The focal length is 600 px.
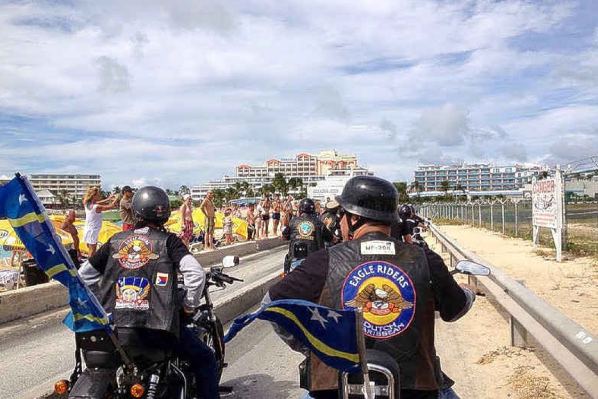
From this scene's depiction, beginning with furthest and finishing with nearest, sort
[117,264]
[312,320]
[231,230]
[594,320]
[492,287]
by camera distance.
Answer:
1. [231,230]
2. [594,320]
3. [492,287]
4. [117,264]
5. [312,320]

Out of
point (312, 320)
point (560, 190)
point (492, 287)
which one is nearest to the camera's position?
point (312, 320)

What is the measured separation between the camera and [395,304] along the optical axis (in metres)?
2.65

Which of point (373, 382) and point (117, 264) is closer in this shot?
point (373, 382)

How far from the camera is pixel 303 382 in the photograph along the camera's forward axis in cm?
284

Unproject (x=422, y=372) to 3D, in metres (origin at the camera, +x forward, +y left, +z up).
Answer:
(2.68, -0.56, -0.78)

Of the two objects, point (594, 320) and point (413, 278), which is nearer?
point (413, 278)

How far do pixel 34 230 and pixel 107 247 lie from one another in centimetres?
104

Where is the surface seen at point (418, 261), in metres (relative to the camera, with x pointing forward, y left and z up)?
(2.75, -0.55, -0.28)

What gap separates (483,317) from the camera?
9245mm

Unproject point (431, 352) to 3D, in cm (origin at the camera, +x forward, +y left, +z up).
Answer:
(277, -61, -71)

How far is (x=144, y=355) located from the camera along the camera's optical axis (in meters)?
3.99

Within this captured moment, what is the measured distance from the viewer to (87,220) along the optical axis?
1293 cm

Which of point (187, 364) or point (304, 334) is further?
point (187, 364)

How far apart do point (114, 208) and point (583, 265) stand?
37.1ft

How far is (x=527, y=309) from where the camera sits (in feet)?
17.6

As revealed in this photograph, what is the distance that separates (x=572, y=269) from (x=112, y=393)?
12.7 meters

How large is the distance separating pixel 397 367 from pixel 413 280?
1.31 ft

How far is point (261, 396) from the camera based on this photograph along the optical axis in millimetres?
5774

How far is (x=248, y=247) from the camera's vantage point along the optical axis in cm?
2244

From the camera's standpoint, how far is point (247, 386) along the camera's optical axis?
605 centimetres

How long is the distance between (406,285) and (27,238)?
6.48 feet

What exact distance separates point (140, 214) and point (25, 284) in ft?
27.1
